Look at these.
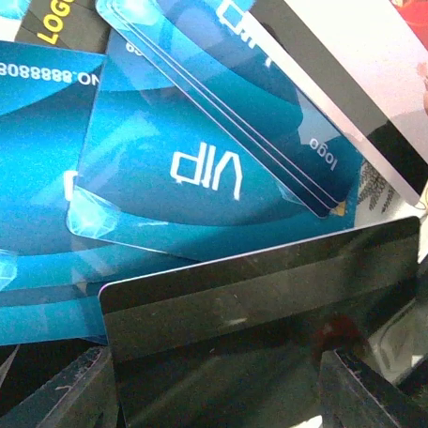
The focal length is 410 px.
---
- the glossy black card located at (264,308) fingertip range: 2 cm
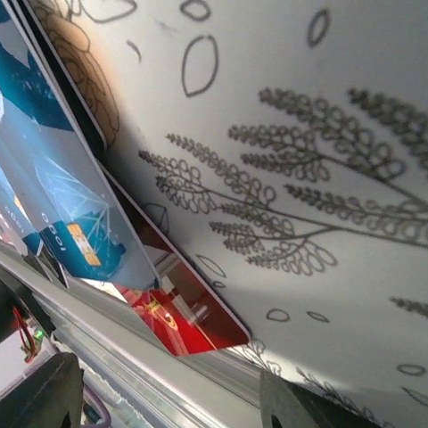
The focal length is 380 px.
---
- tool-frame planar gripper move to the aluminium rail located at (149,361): left by 1 cm, then down by 4 cm
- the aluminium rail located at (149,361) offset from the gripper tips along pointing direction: 4 cm
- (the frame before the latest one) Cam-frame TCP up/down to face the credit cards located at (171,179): up
